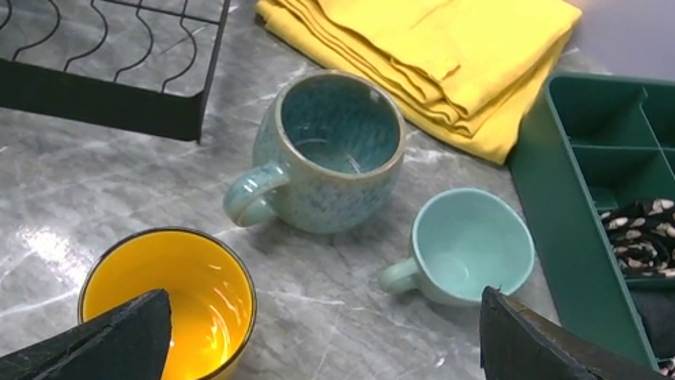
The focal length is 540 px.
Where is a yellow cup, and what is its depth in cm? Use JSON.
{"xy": [204, 279], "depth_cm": 32.6}
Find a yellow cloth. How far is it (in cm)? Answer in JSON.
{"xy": [387, 0], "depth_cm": 50.7}
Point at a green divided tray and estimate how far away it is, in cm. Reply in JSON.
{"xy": [598, 154], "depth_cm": 45.3}
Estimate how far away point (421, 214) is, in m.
0.372
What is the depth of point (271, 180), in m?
0.342
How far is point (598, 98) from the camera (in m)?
0.480
